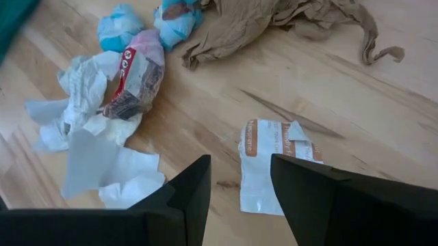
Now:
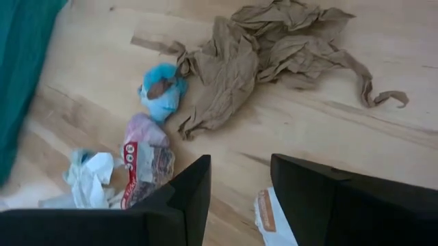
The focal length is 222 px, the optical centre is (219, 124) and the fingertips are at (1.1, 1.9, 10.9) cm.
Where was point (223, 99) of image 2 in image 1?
[237, 29]
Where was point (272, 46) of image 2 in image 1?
out of view
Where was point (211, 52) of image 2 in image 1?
out of view
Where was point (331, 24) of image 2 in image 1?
out of view
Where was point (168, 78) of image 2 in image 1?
[187, 3]
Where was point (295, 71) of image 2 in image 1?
[310, 17]
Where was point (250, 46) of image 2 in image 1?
out of view
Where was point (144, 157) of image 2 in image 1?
[137, 68]
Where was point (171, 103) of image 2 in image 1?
[184, 29]
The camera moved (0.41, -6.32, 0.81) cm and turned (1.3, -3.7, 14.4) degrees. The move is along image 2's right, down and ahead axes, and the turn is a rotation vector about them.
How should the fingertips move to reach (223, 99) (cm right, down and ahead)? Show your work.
In image 1: (237, 29)
Lens distortion: small
With the camera's turn undone = (237, 29) rotated by (-1.3, 3.7, -14.4) degrees = (228, 31)
Shift in y = 31 - 99 = -68 px
Pixels from centre = 31 - 124 = -93 px
Depth = (focal length × move down - pixels from centre × move ahead) / shift = (222 × (-6.32) - (-93) × 0.81) / (-68) = (-1403.04 - (-75.33)) / (-68) = -1327.71 / (-68) = 19.5 cm
Right of the camera = (x - centre x) × depth / focal length = (223 - 219) × 19.5 / 222 = 0.4 cm
Down from the camera = (y - centre y) × depth / focal length = (99 - 124) × 19.5 / 222 = -2.2 cm
From the fingertips = (right, down, depth) - fingertips = (0.4, -2.2, 19.5) - (1.1, 1.9, 10.9) = (-0.7, -4.1, 8.6) cm
Would the fingertips close on that exact spot? no
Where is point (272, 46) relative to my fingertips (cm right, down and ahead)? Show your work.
In image 1: out of view, so can't triangulate
Depth by eye ≈ 18.3 cm
Right of the camera = (x - centre x) × depth / focal length = (272 - 219) × 18.3 / 222 = 4.4 cm
Down from the camera = (y - centre y) × depth / focal length = (46 - 124) × 18.3 / 222 = -6.4 cm
From the fingertips = (right, down, depth) - fingertips = (4.4, -6.4, 18.3) - (1.1, 1.9, 10.9) = (3.3, -8.3, 7.4) cm
Would the fingertips close on that exact spot? no
